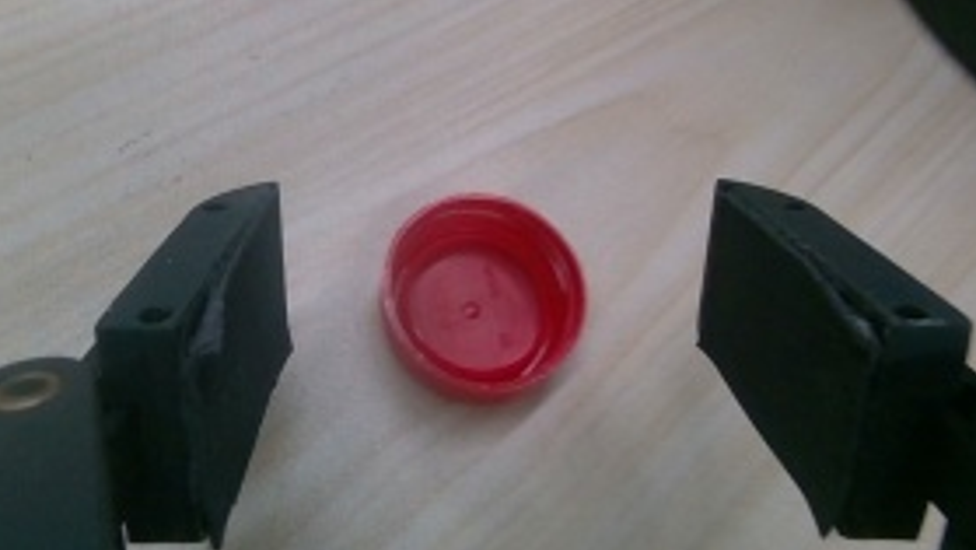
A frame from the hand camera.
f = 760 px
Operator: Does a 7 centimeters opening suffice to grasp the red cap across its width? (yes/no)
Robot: yes
